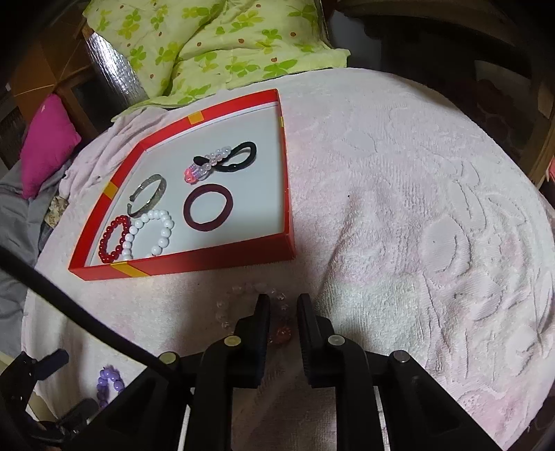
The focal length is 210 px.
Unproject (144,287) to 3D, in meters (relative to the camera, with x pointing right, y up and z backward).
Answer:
(-0.121, -0.037, -0.157)

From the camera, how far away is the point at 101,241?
0.194 m

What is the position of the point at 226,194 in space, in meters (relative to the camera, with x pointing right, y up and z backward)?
(-0.047, 0.044, -0.178)

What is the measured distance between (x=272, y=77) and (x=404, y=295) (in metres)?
0.553

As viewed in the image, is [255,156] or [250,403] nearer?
[250,403]

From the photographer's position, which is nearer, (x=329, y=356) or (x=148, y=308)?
(x=329, y=356)

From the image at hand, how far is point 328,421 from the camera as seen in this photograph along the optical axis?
85 mm

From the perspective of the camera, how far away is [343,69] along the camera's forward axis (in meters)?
0.381

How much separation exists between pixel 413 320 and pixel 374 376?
6.3 cm

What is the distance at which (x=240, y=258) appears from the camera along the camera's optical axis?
0.138 meters

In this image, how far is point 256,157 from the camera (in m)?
0.204

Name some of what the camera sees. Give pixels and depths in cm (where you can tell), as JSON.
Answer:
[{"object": "pale pink towel", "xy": [416, 208], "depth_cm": 14.4}, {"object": "black hair tie", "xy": [239, 156]}, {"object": "red tray", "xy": [222, 265], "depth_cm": 14.4}, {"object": "clear pink bead bracelet", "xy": [239, 295]}]

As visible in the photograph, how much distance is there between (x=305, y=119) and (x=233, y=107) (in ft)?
0.403

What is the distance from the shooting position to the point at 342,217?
15.6cm

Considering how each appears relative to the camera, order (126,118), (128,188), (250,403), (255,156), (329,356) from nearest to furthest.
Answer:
(329,356) → (250,403) → (255,156) → (128,188) → (126,118)

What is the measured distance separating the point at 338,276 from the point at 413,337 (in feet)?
0.203

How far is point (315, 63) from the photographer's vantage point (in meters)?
0.396

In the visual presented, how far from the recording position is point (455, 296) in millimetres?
102
